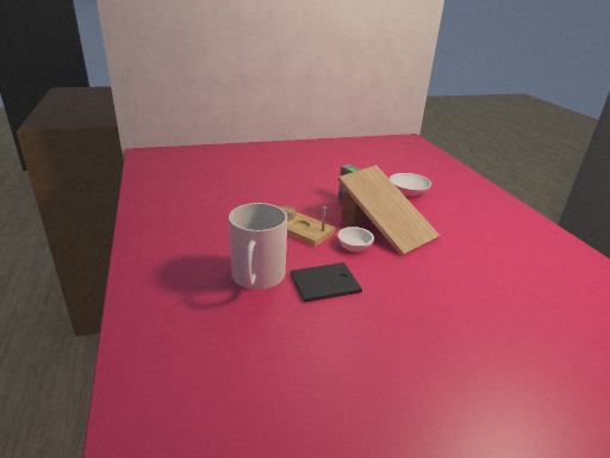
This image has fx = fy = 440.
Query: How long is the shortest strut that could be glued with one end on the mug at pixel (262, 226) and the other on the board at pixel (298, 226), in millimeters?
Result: 85 millimeters
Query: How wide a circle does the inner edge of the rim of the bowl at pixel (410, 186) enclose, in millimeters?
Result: 94 millimeters
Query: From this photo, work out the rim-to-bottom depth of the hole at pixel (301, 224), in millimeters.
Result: 7 millimeters
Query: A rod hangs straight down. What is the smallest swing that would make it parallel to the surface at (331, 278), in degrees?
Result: 90 degrees
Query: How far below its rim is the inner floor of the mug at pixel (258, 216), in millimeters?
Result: 105 millimeters
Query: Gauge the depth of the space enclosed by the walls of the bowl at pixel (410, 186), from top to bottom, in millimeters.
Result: 28 millimeters
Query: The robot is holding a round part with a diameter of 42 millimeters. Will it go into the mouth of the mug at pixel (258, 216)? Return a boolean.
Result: true
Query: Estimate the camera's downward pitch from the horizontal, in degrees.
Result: 30 degrees
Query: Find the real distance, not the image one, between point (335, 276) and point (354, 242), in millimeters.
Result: 126 millimeters
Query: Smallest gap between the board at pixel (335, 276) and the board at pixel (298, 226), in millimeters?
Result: 72 millimeters
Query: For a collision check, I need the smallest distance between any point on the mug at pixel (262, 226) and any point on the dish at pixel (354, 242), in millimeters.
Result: 122 millimeters
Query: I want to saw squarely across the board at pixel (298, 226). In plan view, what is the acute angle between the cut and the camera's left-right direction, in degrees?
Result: 55 degrees
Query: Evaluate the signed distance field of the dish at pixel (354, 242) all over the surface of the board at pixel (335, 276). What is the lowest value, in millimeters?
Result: 41 millimeters
